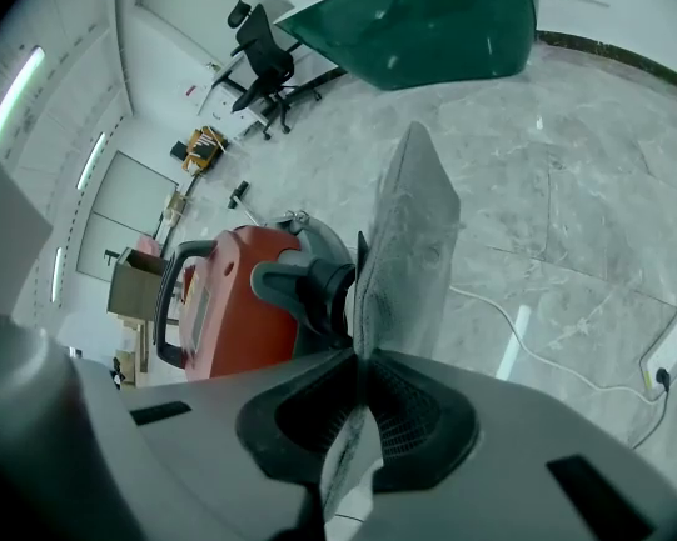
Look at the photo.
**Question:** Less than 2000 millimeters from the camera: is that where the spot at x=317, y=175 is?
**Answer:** yes

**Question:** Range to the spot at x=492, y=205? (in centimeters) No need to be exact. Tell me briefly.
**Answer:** Relative to the camera, the spot at x=492, y=205 sits at a depth of 39 centimeters.

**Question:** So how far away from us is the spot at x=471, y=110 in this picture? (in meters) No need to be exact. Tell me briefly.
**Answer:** The spot at x=471, y=110 lies at roughly 0.47 meters from the camera.

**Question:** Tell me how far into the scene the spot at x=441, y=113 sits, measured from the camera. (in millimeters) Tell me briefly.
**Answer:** The spot at x=441, y=113 sits 549 millimeters from the camera.

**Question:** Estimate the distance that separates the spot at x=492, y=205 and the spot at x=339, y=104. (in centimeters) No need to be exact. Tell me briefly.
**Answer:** The distance from the spot at x=492, y=205 to the spot at x=339, y=104 is 121 centimeters.

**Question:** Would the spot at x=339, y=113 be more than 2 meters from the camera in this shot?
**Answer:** no

